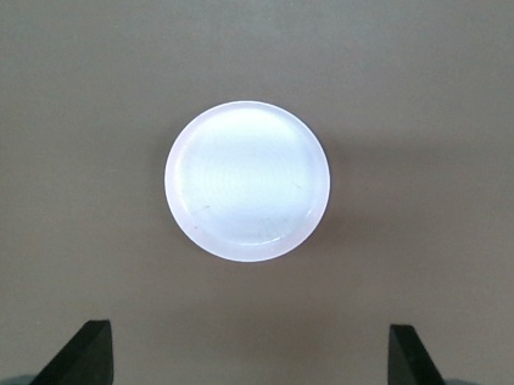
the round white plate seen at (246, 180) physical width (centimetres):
18.5
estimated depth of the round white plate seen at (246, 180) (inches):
21.2
